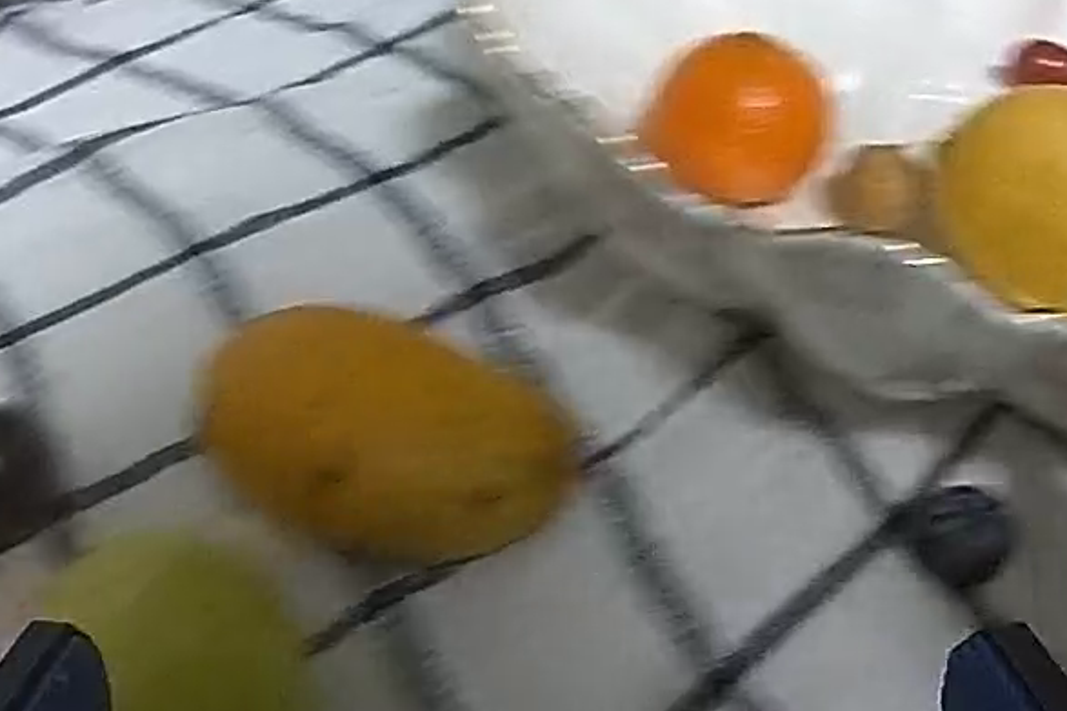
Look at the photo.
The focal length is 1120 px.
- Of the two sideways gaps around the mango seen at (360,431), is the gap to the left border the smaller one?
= yes
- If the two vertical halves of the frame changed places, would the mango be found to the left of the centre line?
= no
